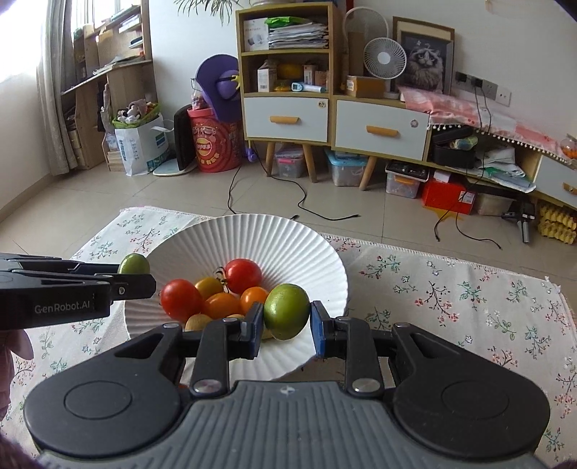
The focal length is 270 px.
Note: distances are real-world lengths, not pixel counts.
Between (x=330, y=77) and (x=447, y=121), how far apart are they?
1.517ft

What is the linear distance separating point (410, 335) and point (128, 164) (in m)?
1.677

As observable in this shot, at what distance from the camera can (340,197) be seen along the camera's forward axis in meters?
1.070

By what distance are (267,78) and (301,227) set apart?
0.922 m

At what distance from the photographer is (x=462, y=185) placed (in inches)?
35.40

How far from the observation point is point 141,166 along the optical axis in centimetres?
135.9

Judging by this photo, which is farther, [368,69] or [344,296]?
[368,69]

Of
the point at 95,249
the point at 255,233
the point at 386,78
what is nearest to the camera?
the point at 255,233

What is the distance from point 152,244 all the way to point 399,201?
0.970 m

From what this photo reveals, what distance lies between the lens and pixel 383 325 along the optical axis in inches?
9.40

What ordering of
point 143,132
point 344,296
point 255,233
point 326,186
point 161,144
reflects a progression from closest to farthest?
point 344,296 < point 255,233 < point 326,186 < point 143,132 < point 161,144

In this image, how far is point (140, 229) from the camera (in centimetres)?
37.7

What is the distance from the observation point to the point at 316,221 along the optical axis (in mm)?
947

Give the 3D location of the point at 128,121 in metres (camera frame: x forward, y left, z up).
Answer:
(1.157, 0.851, 0.671)

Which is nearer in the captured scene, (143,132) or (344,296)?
(344,296)

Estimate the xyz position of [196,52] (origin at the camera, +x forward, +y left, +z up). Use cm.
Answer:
(112.6, 48.8, 104.7)

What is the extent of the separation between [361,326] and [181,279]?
0.175m

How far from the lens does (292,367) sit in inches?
6.61

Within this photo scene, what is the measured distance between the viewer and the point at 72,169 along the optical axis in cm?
169.0

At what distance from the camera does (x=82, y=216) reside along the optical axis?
1.090m

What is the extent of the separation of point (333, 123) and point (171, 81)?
3.504 feet

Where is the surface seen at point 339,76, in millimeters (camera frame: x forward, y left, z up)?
(885, -208, 659)

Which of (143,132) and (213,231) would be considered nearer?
(213,231)
